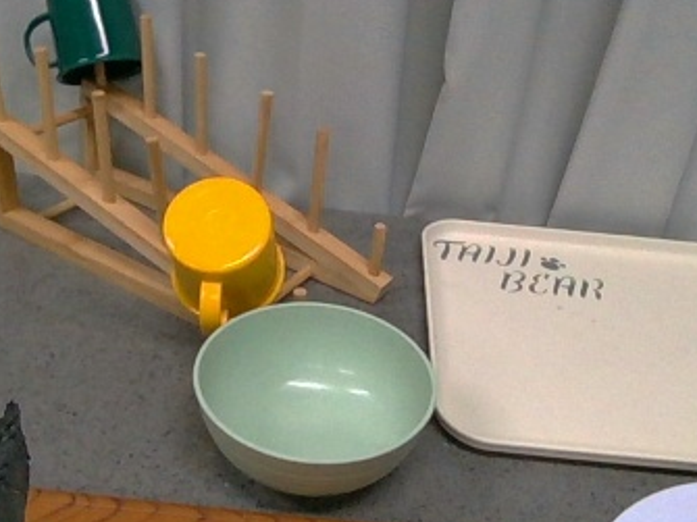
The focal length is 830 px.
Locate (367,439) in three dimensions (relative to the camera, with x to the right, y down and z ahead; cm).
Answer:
(1.1, 10.7, 49.4)

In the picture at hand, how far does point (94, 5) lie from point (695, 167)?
0.522 m

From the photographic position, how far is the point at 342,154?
73.5 centimetres

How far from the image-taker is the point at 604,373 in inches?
23.36

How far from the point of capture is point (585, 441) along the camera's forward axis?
0.524 metres

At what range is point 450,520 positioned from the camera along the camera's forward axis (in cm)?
46.4

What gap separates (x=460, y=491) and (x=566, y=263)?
302mm

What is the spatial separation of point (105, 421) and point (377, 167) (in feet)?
1.131

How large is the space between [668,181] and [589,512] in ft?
1.153

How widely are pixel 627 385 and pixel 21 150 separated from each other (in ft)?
1.567

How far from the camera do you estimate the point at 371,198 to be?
29.72 inches

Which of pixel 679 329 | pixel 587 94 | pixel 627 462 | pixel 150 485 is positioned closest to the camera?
pixel 150 485

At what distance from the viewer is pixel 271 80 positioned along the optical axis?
2.337 feet

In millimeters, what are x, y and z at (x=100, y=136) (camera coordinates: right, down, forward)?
(-174, -87, 576)

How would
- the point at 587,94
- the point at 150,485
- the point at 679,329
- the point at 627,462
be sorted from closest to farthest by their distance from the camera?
1. the point at 150,485
2. the point at 627,462
3. the point at 679,329
4. the point at 587,94

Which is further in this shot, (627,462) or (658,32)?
(658,32)

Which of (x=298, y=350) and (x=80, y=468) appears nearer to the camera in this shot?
(x=80, y=468)

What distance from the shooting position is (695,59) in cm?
66.8

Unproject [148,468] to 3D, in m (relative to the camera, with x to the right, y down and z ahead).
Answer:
(-0.116, 0.121, 0.472)

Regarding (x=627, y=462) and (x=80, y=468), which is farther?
(x=627, y=462)

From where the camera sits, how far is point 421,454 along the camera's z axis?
50.5 centimetres

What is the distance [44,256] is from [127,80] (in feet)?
0.563

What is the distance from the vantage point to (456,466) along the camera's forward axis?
499 millimetres
